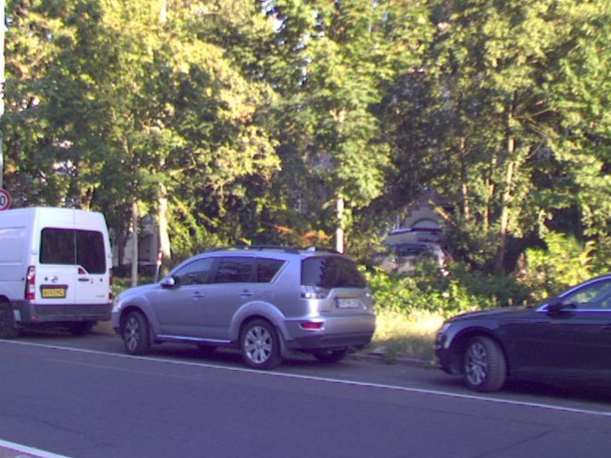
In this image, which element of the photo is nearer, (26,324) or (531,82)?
(26,324)

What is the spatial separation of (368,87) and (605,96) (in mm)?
4805

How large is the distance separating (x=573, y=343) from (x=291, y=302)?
12.3 ft

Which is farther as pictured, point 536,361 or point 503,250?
point 503,250

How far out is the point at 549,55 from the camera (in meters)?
19.6

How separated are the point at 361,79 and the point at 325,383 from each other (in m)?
5.52

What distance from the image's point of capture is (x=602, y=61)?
630 inches

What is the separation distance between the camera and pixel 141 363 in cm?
1324

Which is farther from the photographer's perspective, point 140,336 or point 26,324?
point 26,324

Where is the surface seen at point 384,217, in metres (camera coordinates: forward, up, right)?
(23.61, 0.30, 2.13)

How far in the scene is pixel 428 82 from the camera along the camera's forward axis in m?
18.6

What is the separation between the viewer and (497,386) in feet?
31.9

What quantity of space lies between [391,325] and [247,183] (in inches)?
472

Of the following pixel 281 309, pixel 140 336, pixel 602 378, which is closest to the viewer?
pixel 602 378

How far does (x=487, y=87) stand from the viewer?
70.8 ft

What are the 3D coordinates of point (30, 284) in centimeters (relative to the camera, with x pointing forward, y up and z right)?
(1541, -101, -508)

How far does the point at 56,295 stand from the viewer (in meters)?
15.7

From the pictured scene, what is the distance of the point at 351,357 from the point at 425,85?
11024mm

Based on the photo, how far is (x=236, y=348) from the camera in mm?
12033

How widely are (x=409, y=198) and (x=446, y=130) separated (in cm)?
200

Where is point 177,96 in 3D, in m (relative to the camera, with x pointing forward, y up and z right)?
(18.80, 2.84, -2.86)

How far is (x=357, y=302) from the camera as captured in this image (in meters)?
12.1

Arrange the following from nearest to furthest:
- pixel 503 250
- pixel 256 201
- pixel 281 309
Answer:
pixel 281 309, pixel 503 250, pixel 256 201
